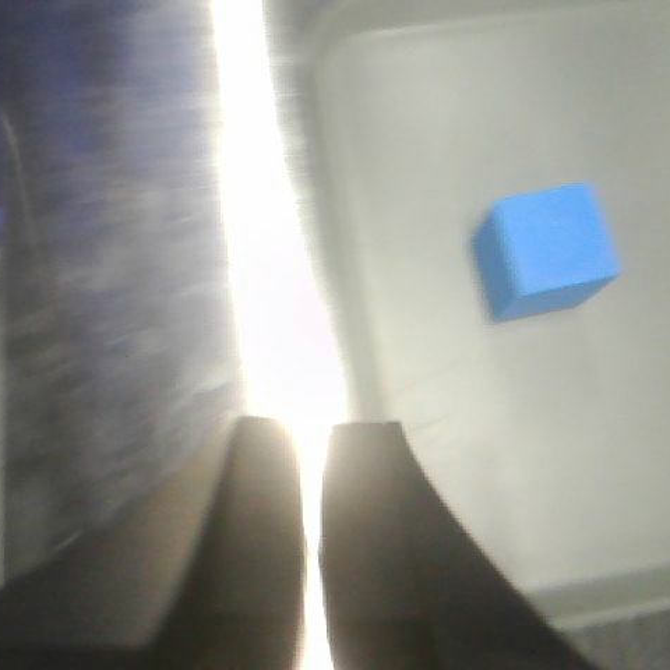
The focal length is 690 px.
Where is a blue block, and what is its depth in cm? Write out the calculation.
Location: (543, 244)
Endpoints: (479, 267), (609, 234)
Apparent size = √((609 - 479)² + (267 - 234)²) = 134 px
Physical size ≈ 4.6 cm
Distance from the camera = focal length · physical size / apparent size = 690 · 4.6 / 134 = 23.7 cm
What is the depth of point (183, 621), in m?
0.064
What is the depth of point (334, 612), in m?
0.081
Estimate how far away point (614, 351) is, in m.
0.258
